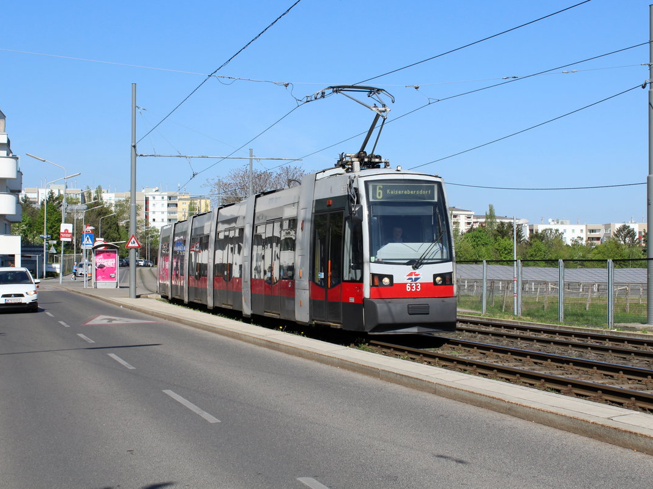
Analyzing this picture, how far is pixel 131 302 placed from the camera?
100ft

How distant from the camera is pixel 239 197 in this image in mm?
59180

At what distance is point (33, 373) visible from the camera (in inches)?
459

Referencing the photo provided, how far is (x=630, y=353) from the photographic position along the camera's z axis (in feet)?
48.4

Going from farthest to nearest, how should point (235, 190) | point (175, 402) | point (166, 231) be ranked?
1. point (235, 190)
2. point (166, 231)
3. point (175, 402)

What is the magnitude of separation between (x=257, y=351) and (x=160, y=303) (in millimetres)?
16587

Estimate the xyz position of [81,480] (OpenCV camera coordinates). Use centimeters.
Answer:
(-201, 194, 584)

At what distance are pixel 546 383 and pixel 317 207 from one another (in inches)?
275

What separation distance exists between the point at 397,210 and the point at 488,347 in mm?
3484

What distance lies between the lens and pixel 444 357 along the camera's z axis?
1328 centimetres

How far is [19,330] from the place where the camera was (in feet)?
63.9

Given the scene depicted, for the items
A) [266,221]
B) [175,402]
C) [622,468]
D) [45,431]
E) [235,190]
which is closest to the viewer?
[622,468]

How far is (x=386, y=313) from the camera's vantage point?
538 inches

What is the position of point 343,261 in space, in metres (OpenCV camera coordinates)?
(0.34, 0.35, 14.58)

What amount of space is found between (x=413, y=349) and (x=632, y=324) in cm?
989

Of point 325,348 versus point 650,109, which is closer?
point 325,348

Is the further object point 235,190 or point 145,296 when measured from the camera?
point 235,190

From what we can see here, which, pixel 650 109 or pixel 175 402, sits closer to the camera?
pixel 175 402

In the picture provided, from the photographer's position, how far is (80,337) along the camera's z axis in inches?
688

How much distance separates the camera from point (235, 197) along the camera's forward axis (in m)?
59.0

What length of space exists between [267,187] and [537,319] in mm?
39571

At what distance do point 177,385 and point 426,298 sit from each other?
5616 millimetres

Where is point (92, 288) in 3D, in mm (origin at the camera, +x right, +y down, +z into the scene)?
(-15448, 2924, 46803)
